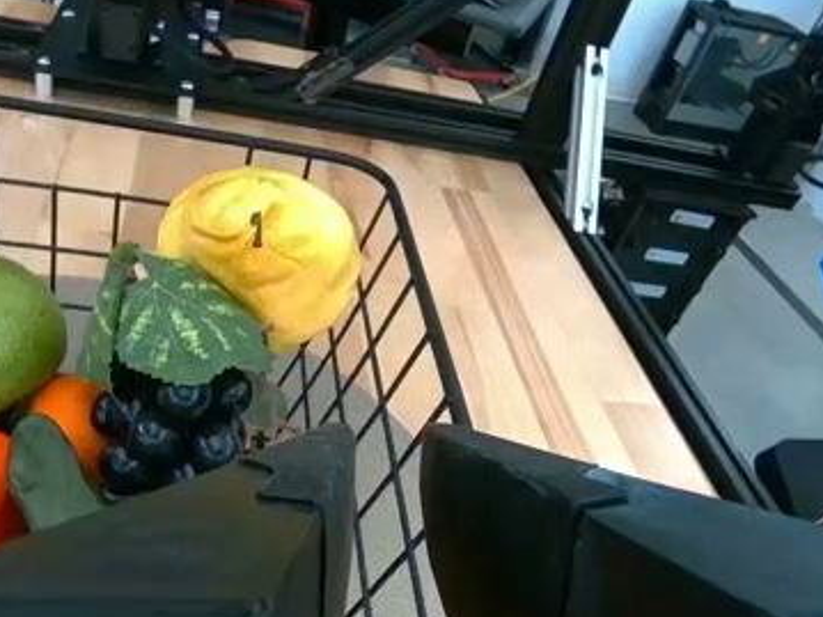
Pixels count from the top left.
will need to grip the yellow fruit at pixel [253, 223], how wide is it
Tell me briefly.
The estimated width of the yellow fruit at pixel [253, 223] is 5.1 centimetres.
